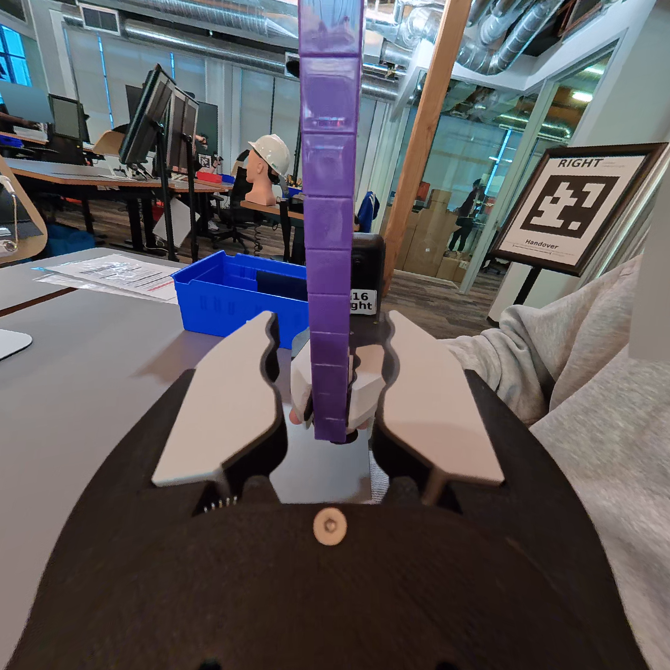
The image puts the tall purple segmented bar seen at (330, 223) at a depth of 113 mm.
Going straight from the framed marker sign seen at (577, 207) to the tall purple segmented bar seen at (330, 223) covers 898 mm.
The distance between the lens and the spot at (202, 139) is 4891 mm.
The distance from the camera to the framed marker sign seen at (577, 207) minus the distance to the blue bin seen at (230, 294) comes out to 255 mm.
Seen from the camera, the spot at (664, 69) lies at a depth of 2035 mm.
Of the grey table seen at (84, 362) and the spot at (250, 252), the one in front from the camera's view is the grey table seen at (84, 362).
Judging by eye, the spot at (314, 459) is 320 mm from the camera.
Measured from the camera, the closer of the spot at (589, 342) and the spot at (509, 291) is the spot at (589, 342).
